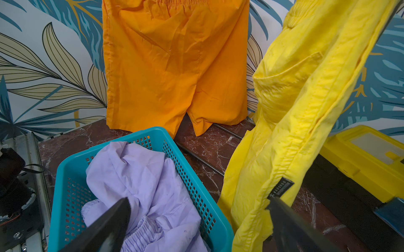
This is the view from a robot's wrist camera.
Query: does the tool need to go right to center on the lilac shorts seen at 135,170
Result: no
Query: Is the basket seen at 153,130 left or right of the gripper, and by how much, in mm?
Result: left: 144 millimetres
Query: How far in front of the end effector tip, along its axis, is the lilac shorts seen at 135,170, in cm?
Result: 19.7 centimetres
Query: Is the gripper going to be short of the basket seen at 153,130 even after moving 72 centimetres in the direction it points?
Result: no
